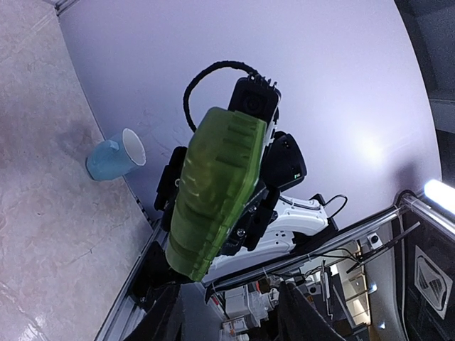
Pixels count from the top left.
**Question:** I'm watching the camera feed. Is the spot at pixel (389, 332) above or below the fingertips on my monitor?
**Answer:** below

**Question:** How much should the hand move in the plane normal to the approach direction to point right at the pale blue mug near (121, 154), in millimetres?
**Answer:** left 198 mm, down 78 mm

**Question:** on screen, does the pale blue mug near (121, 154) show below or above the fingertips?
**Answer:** above

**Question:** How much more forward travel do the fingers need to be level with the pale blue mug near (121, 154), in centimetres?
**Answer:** 34.4 cm

